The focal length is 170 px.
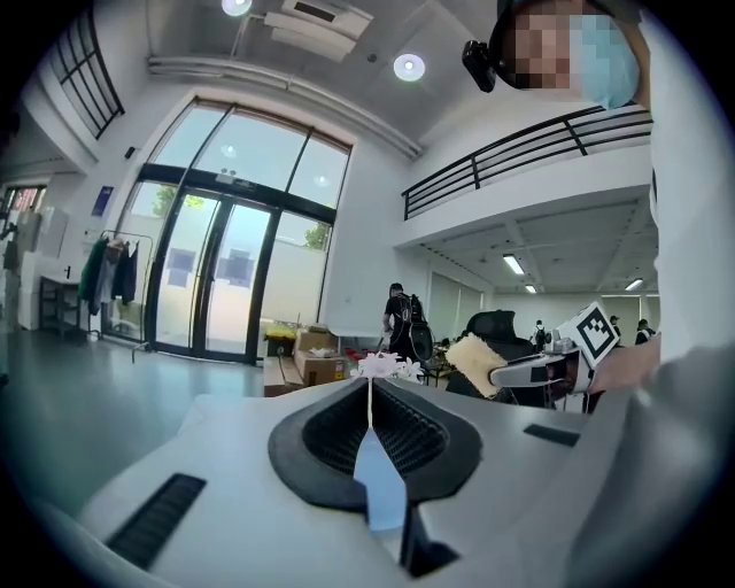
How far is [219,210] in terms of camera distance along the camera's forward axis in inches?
76.56

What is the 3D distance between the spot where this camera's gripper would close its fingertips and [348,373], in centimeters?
203.3

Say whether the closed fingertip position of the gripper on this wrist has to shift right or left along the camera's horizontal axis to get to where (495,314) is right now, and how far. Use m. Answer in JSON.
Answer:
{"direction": "right", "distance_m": 0.736}

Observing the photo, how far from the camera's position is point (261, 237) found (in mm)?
2310

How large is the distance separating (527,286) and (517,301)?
3.109 feet

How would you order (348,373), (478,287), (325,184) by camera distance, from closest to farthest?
(348,373)
(325,184)
(478,287)

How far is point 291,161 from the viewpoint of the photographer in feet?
8.155

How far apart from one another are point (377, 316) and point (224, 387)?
94.58 inches

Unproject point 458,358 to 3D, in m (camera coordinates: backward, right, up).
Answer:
(-0.237, 0.137, -0.100)

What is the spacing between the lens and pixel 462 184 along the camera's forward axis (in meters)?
2.400

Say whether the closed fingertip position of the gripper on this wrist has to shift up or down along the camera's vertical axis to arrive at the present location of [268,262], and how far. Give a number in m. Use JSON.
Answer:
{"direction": "up", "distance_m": 0.509}

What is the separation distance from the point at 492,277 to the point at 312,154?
18.917ft

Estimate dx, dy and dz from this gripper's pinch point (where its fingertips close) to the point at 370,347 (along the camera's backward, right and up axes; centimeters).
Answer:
(-241.8, 2.5, -76.0)

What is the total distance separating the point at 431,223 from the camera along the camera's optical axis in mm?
2585

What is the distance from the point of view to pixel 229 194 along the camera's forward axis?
1.994 m

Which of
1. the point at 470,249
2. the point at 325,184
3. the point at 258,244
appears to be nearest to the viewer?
the point at 258,244

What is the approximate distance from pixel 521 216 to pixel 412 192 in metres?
2.271

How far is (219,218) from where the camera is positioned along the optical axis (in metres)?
1.956

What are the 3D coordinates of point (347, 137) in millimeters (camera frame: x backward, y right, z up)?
(-2855, -428, 3224)

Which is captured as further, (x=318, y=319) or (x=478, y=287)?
(x=478, y=287)

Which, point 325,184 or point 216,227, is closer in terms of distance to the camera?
point 216,227

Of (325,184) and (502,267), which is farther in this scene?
(502,267)

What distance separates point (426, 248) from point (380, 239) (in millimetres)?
1239

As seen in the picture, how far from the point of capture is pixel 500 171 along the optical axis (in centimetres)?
186.2

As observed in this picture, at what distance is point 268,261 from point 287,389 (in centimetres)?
181.3

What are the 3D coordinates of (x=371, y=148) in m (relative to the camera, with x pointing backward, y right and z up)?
(-3.087, 0.072, 3.102)

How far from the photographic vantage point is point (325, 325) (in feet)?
8.019
